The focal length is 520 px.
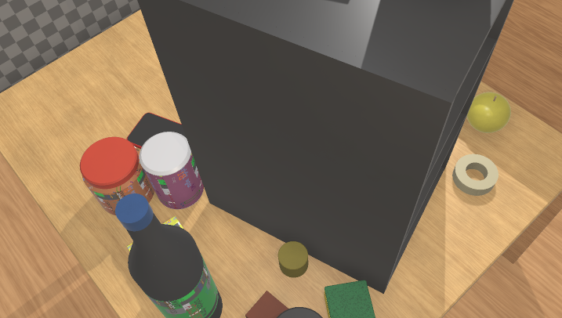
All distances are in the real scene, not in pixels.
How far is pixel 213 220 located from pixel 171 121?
20.2 centimetres

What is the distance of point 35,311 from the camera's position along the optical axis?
1.49 m

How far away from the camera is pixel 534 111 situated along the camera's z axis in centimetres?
109.4

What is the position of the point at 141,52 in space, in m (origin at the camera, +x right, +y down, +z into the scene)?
(-0.266, -0.204, 0.991)

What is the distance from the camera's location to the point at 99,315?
147.8cm

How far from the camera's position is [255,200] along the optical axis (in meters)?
0.70

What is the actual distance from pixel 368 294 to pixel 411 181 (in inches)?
10.41

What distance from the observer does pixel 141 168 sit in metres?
0.76

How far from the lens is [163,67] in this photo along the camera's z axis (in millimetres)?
548

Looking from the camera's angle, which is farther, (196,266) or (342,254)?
(342,254)

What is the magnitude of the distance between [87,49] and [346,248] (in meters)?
0.66

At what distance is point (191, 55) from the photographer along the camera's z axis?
19.64 inches

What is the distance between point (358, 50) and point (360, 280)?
1.355ft

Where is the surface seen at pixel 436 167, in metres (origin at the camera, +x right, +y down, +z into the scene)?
(0.194, 0.010, 0.654)

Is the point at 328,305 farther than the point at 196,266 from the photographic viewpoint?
Yes

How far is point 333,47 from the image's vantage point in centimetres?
40.2

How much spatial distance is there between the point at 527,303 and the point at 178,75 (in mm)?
1281

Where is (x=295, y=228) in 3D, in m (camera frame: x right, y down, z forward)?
(0.019, 0.093, 0.703)

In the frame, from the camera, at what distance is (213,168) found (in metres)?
0.69

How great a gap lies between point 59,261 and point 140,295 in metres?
0.97
